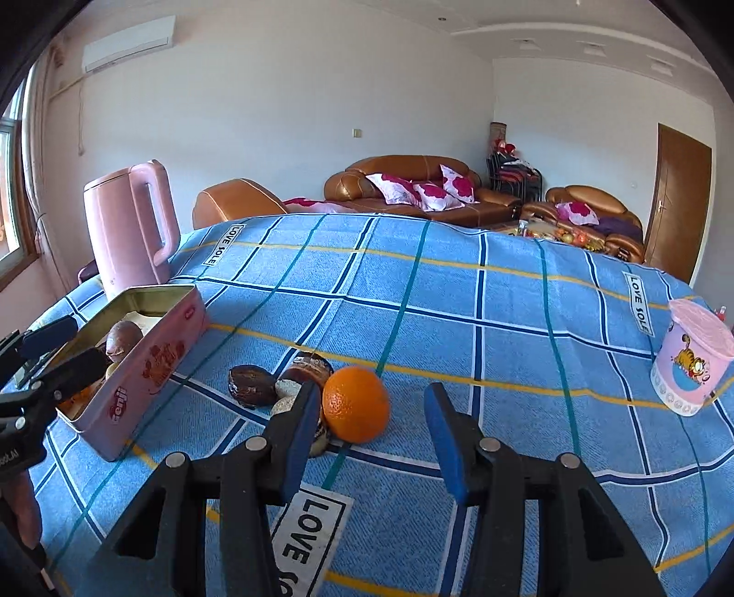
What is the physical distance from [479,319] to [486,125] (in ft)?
14.59

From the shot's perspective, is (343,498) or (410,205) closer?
(343,498)

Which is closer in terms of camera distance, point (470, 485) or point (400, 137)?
point (470, 485)

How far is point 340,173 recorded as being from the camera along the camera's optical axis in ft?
7.67

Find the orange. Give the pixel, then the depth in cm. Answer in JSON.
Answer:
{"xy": [355, 404], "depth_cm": 15.0}

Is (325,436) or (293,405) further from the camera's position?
(325,436)

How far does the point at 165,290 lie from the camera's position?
10.64 inches

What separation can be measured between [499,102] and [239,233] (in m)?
4.62

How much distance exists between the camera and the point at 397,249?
33.7 cm

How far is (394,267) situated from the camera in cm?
32.1

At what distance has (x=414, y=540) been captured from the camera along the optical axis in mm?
110

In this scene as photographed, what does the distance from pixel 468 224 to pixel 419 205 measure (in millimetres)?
496

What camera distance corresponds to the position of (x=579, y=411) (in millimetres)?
163

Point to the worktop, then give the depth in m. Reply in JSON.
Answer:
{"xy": [504, 331], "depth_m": 0.248}

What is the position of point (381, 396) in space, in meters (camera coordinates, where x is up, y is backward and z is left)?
(-0.046, -0.156, -0.006)

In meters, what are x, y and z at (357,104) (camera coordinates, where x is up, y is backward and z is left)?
(2.045, -2.167, 0.130)

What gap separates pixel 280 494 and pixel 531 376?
0.21 meters

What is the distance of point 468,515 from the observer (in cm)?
11.8

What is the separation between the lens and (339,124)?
7.157ft
